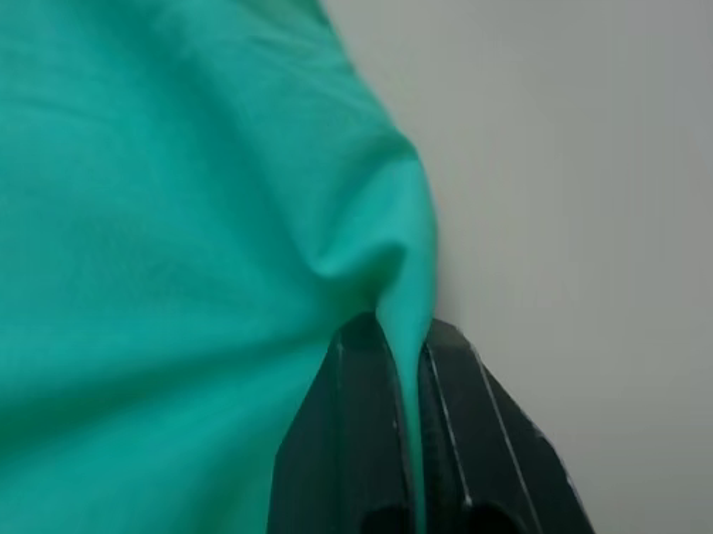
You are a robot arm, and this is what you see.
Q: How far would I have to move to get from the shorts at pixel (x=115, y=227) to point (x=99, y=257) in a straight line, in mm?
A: 6
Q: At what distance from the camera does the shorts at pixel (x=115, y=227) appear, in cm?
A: 9.7
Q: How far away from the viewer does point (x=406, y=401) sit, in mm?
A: 70
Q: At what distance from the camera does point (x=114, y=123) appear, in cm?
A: 10.7
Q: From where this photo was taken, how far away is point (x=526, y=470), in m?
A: 0.061
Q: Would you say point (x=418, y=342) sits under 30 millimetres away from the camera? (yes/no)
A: No.
